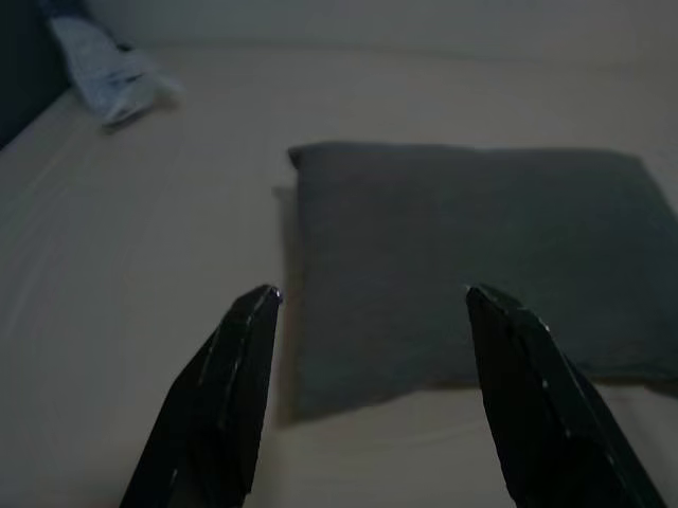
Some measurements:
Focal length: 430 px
(1) From the camera, how far is the spot at pixel (594, 257)?
A) 0.341m
B) 0.212m
Solution: A
(2) Distance of the spot at pixel (528, 252) from the lens?
A) 0.337m
B) 0.201m
Solution: A
(3) How much is the distance from the spot at pixel (528, 252) to the spot at pixel (592, 211)?
A) 0.148m
B) 0.082m
C) 0.267m
D) 0.045m
Solution: B
(4) How much distance separates the camera from the spot at pixel (540, 48)?
A) 1.327m
B) 0.858m
Solution: B
(5) What distance is the spot at pixel (616, 452) from the camera at?
A) 0.035m
B) 0.062m
Solution: B
(6) For this image, determine the depth of the spot at pixel (309, 192).
A) 0.251m
B) 0.624m
C) 0.396m
D) 0.985m
Solution: C
